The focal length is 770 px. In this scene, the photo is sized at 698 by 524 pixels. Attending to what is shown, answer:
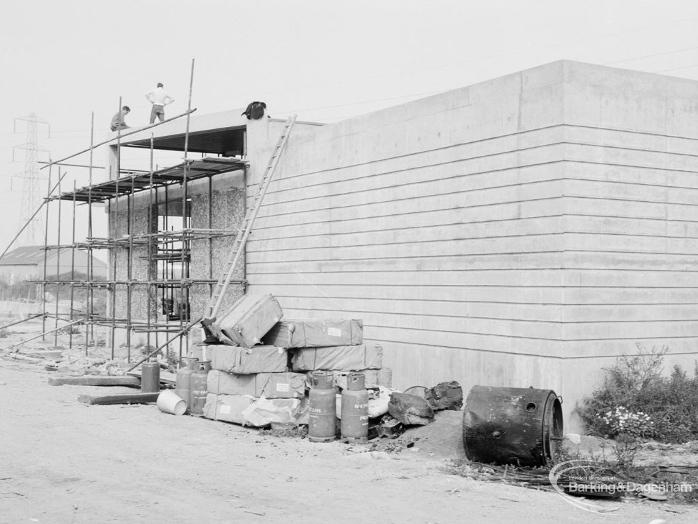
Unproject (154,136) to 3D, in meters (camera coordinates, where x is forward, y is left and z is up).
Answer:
(22.50, 5.70, 3.67)

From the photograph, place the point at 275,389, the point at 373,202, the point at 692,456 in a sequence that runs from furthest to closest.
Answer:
the point at 373,202 → the point at 275,389 → the point at 692,456

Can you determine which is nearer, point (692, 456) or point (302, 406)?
point (692, 456)

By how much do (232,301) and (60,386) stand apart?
4548 mm

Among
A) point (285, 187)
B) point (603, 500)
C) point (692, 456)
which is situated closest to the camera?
point (603, 500)

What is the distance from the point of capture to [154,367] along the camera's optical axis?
1479cm

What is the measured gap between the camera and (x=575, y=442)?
10038mm

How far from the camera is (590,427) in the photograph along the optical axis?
10678 millimetres

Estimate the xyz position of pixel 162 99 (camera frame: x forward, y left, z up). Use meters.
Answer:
(22.19, 5.38, 4.67)

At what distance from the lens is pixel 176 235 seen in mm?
19283

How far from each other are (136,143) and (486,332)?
49.8ft

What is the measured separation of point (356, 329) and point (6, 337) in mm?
21007

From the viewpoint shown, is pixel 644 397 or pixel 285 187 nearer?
pixel 644 397

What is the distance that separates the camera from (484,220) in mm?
12046

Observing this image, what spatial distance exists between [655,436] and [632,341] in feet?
4.67

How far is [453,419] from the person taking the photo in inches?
418

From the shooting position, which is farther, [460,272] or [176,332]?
[176,332]

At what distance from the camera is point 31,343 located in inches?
1016

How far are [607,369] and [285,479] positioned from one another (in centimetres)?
513

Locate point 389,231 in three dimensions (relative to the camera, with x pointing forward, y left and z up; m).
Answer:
(14.12, -0.74, 0.55)

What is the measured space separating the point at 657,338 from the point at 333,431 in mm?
5033

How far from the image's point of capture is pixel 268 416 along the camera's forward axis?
11485 mm

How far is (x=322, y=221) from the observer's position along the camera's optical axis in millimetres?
15891
